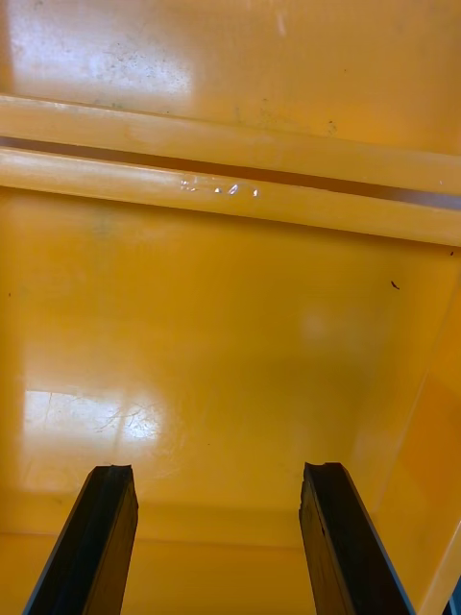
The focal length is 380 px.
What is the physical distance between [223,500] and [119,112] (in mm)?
271

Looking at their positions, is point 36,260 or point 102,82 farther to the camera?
point 36,260

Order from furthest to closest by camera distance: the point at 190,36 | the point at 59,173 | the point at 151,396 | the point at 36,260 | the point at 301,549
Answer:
the point at 301,549 > the point at 151,396 > the point at 36,260 > the point at 190,36 > the point at 59,173

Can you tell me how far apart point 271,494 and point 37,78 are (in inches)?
12.23

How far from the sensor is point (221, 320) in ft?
0.785

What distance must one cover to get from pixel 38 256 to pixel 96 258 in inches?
1.32

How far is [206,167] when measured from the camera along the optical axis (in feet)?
0.495

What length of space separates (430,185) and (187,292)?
0.456ft

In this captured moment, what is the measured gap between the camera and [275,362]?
9.88 inches

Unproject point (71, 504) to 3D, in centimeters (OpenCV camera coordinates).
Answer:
(-11.4, 15.7, 28.3)

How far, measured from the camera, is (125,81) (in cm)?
19.4

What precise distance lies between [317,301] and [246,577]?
0.740 ft

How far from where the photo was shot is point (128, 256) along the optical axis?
223mm

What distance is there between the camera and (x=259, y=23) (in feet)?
0.618

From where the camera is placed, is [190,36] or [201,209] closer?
[201,209]

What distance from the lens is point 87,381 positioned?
24.9cm

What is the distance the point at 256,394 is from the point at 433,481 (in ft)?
0.425

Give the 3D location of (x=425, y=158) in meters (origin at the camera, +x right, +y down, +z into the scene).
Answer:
(0.084, -0.057, 0.153)

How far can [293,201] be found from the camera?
0.509 feet

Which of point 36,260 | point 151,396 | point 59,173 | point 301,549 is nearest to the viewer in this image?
point 59,173

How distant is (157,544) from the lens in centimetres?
29.8

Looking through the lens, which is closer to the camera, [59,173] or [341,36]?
[59,173]

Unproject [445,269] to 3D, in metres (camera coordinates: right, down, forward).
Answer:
(0.140, -0.018, 0.235)
